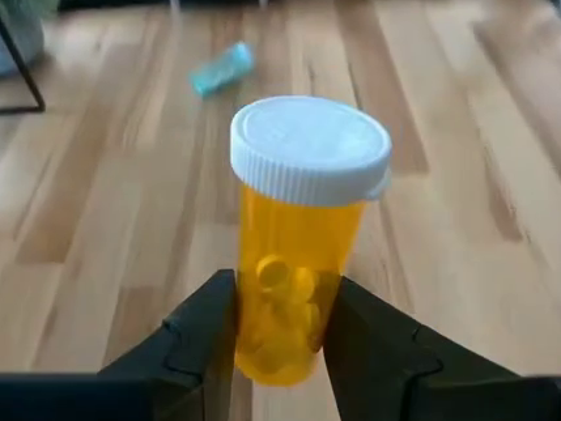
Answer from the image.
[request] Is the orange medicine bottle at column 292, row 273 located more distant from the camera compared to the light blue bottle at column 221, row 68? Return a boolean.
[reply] false
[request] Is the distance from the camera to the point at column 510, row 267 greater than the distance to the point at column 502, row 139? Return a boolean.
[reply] false
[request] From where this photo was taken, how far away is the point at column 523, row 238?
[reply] Roughly 28.9 centimeters.
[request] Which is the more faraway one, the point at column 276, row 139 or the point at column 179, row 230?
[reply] The point at column 179, row 230 lies farther out.
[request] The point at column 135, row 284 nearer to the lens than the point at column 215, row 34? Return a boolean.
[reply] true
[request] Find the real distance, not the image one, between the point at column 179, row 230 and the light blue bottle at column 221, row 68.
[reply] Just about 18.3 centimeters.
